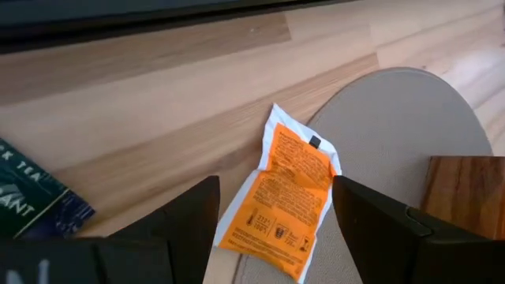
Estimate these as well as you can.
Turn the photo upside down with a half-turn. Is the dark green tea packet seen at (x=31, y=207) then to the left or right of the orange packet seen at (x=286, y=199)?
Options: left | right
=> right
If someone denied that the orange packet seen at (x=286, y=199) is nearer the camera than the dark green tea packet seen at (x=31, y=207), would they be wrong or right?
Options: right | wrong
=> right
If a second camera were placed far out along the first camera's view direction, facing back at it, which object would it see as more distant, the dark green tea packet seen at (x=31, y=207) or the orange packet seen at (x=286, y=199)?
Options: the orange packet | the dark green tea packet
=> the dark green tea packet
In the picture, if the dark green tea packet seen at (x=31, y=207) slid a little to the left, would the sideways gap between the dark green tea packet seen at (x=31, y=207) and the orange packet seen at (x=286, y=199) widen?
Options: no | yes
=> yes
